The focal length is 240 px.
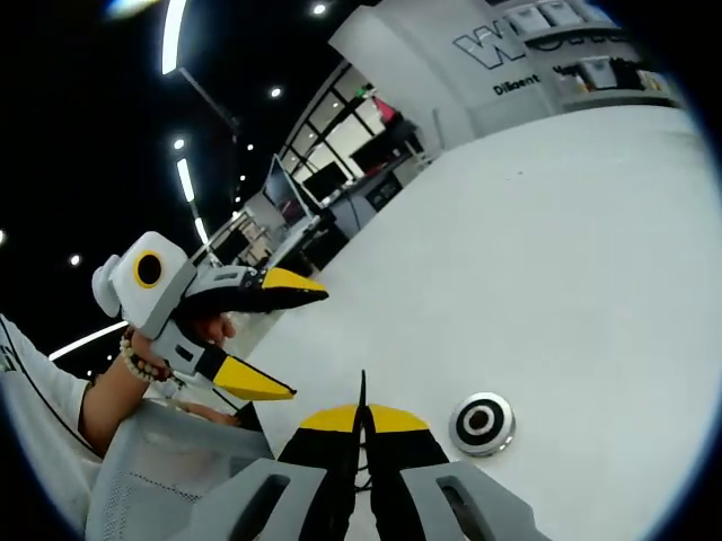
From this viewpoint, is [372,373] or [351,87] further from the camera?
[351,87]

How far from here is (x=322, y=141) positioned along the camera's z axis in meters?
3.52

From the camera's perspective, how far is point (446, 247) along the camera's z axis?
0.33 m

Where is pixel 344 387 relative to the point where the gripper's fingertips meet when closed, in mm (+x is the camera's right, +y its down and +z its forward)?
(-25, 48, 118)

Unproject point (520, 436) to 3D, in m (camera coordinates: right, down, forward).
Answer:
(0.096, 0.092, 0.101)

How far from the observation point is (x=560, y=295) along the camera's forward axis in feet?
0.49

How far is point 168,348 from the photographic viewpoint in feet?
0.43

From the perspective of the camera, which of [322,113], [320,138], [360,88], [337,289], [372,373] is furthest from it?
[320,138]

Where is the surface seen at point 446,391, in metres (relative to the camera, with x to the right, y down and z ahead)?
(0.064, 0.082, 0.166)

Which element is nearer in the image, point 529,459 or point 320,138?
point 529,459

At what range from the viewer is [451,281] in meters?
0.27

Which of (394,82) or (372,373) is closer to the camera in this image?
(372,373)

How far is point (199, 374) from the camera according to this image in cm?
12.3

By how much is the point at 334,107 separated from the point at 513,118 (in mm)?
3170

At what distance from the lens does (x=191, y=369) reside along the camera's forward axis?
123 millimetres

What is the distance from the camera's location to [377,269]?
42.0cm

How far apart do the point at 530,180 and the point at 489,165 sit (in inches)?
8.59

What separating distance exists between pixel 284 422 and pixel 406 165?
7.821 feet

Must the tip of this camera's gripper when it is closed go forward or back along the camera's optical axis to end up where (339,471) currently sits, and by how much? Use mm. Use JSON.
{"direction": "back", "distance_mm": 73}

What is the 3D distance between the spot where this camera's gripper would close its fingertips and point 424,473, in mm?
79

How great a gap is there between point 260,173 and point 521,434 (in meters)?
5.24

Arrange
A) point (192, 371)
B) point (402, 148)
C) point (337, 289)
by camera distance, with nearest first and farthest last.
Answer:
1. point (192, 371)
2. point (337, 289)
3. point (402, 148)

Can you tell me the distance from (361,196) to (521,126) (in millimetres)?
1581

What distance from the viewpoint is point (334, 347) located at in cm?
31.7

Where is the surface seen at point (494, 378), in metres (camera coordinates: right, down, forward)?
(0.095, 0.067, 0.146)

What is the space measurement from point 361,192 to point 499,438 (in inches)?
84.44

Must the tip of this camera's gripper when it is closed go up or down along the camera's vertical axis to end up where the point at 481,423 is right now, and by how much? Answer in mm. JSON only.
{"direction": "down", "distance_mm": 18}
